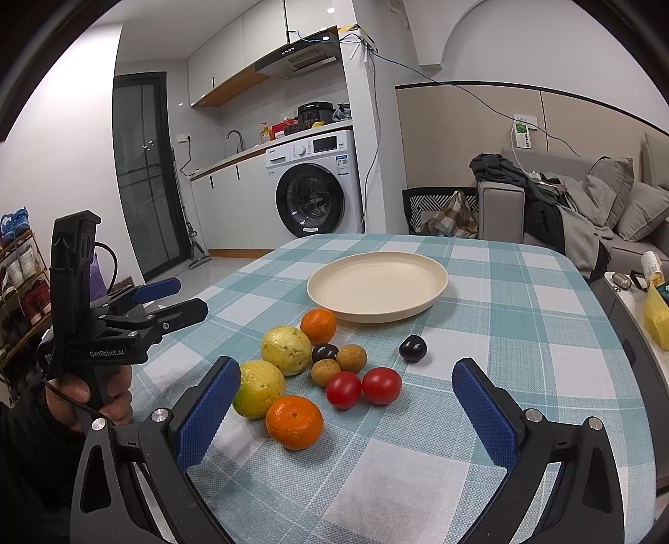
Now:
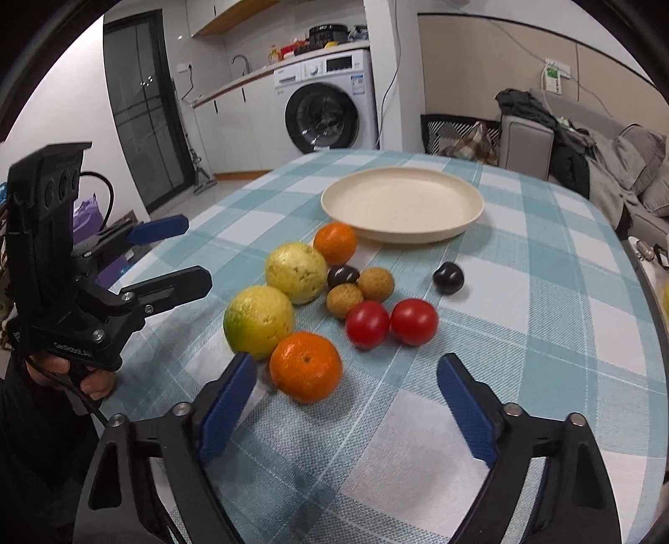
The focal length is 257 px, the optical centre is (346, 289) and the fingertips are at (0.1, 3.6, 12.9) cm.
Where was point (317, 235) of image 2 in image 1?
[303, 319]
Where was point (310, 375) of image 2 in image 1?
[297, 426]
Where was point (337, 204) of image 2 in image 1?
[320, 290]
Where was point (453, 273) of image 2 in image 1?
[416, 344]
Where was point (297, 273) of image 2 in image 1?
[286, 350]
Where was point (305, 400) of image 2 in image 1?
[294, 447]
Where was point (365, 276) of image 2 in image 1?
[342, 352]
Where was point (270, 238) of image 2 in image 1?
[264, 320]
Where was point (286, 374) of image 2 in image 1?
[278, 425]
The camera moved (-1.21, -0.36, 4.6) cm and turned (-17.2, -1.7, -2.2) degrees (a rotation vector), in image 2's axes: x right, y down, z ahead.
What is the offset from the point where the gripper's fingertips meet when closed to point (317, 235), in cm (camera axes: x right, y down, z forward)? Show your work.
In image 1: (303, 319)
Lens distortion: small
Corrected for the turn = (303, 319) rotated by (17.2, 1.7, 2.2) degrees = (311, 240)
Parallax in x = 311 - 317 = -6 px, too small to triangulate
Estimated depth ≈ 22.7 cm
Right of the camera = (x - centre x) · depth / focal length = (317 - 346) · 22.7 / 257 = -2.6 cm
Down from the camera = (y - centre y) · depth / focal length = (235 - 289) · 22.7 / 257 = -4.8 cm
From the fingertips = (right, down, depth) - fingertips = (-2.6, -4.8, 22.7) - (0.1, 3.6, 12.9) = (-2.7, -8.4, 9.8) cm
Is that point where the fingertips would close? no
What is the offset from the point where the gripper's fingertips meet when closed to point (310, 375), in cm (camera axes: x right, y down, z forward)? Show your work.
In image 1: (297, 426)
Lens distortion: too large to triangulate
Estimated depth ≈ 12.8 cm
Right of the camera ≈ -1.9 cm
Down from the camera ≈ 4.5 cm
From the fingertips = (right, down, depth) - fingertips = (-1.9, 4.5, 12.8) - (0.1, 3.6, 12.9) = (-2.0, 0.9, -0.1) cm
Is that point where the fingertips would close? yes
